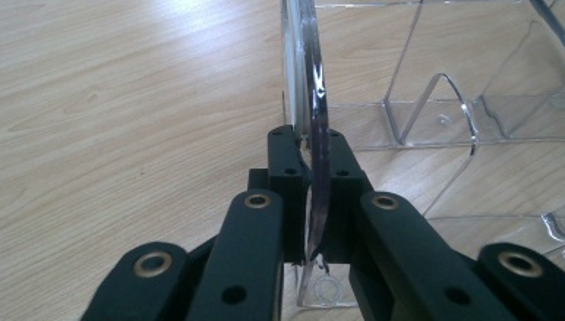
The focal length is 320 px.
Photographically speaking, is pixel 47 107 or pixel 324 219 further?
pixel 47 107

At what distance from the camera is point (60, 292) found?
17.8cm

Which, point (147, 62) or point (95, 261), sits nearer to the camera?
point (95, 261)

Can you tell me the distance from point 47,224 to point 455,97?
0.305 meters

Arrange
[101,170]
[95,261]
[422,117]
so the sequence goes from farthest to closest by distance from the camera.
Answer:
[422,117], [101,170], [95,261]

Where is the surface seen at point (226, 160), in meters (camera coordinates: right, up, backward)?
(-0.040, 0.000, -0.223)

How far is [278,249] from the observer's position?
0.063m

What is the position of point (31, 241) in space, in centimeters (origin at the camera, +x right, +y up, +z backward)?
(-15.5, -5.0, -19.5)

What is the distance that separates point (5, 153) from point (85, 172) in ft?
0.221

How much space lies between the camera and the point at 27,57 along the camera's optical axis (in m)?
0.286

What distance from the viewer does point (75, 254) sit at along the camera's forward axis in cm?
19.0

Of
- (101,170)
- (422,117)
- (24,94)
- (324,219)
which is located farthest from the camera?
(24,94)

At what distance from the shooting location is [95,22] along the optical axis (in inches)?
12.29

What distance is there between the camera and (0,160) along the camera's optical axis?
227 mm

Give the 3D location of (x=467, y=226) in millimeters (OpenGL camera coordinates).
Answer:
(114, -41, -195)

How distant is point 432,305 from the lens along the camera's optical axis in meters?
0.049

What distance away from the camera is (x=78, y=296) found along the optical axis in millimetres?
177

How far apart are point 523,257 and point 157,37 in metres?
0.319

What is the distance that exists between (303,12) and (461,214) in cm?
17.4

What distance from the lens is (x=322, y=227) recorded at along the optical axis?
0.081 m

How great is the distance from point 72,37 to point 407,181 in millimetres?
326

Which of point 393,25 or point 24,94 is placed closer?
point 24,94

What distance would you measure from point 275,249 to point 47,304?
182 mm
